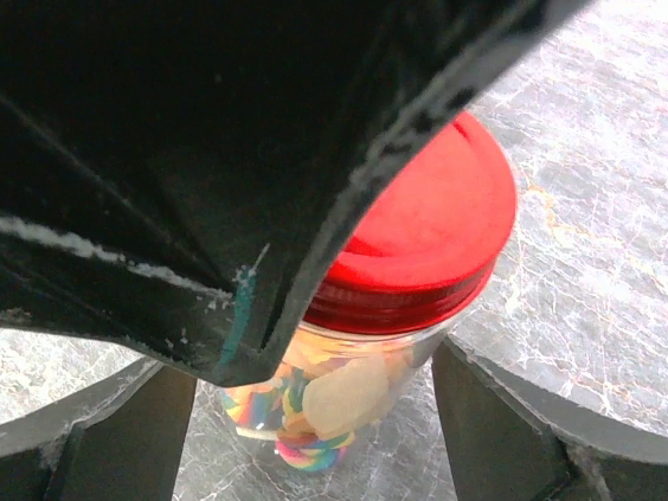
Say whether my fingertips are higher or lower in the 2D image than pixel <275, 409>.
The fingertips are higher in the 2D image.
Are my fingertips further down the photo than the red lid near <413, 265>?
Yes.
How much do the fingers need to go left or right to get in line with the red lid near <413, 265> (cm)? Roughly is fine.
Estimate: 2 centimetres right.
